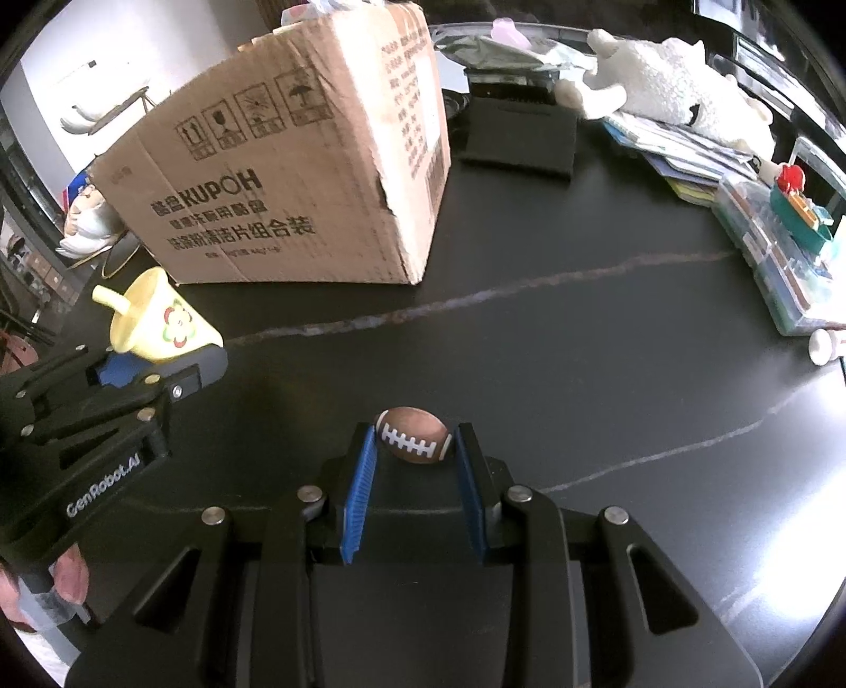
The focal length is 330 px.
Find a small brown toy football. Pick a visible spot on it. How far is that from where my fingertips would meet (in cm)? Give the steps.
Where the fingertips would meet: at (417, 434), depth: about 12.9 cm
Small brown toy football: at (414, 435), depth: about 11.6 cm
Ahead = object depth - fingertip depth = 11.6 - 12.9 = -1.3 cm
Right of the fingertips: about -0.1 cm
Down from the fingertips: about -0.3 cm
Total distance = sqrt(ahead^2 + right^2 + down^2) = sqrt((-1.3)^2 + (-0.1)^2 + (-0.3)^2) = 1.3 cm
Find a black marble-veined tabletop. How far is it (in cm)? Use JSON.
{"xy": [582, 339], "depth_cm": 15.5}
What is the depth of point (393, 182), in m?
0.13
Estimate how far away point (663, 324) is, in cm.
14.8
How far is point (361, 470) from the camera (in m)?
0.08
